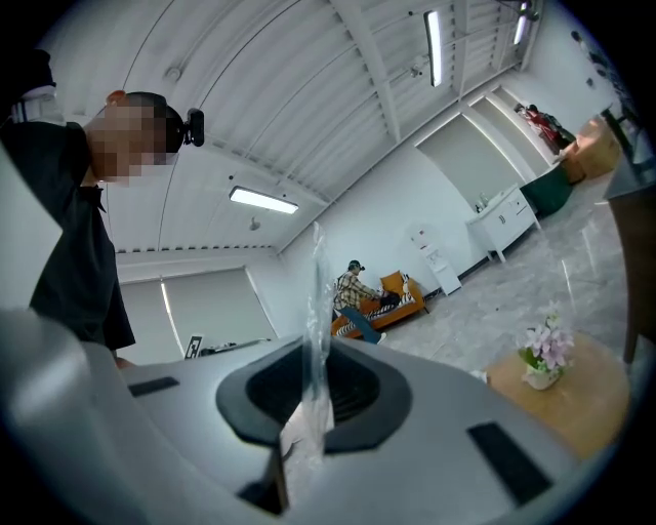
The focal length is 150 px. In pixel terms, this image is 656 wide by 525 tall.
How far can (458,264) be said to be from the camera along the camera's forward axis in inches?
85.75

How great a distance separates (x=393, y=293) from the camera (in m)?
2.36

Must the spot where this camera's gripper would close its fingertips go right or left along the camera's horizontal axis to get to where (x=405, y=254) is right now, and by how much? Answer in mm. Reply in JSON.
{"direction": "right", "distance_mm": 1609}

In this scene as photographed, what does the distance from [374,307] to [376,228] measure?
153.7 centimetres

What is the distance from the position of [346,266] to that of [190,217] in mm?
2966

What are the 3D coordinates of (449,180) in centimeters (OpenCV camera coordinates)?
(239.4, -149.3, 216.4)

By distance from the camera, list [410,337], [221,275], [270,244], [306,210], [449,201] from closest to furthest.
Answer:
[410,337]
[449,201]
[221,275]
[306,210]
[270,244]

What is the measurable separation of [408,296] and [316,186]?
2561 mm

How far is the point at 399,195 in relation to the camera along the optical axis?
264.8 cm

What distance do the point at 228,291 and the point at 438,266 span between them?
3851 mm

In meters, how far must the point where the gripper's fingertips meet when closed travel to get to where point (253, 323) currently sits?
3.29

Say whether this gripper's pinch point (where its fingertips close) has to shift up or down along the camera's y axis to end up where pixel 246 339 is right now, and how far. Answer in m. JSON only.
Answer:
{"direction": "down", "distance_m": 1.419}

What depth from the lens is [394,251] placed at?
277.5 cm

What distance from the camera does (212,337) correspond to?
7.083ft

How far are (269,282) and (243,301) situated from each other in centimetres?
78.8

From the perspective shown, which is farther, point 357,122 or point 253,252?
point 253,252

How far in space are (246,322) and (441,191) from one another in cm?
445.0

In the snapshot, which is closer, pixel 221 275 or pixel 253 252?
pixel 221 275

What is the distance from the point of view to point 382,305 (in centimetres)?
254.1

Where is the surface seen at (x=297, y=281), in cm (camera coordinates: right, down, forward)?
(-56.1, 50.4, 393.2)

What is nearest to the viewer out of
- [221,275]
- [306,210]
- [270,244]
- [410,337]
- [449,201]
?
[410,337]

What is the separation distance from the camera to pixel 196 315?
2.14 metres

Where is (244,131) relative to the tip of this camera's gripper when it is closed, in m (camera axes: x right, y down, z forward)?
(-0.810, -1.473, 1.185)

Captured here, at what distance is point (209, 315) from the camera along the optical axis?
7.615ft

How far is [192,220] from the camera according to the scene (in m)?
1.89

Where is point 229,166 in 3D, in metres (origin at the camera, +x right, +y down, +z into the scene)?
(-1.107, -1.169, 1.564)
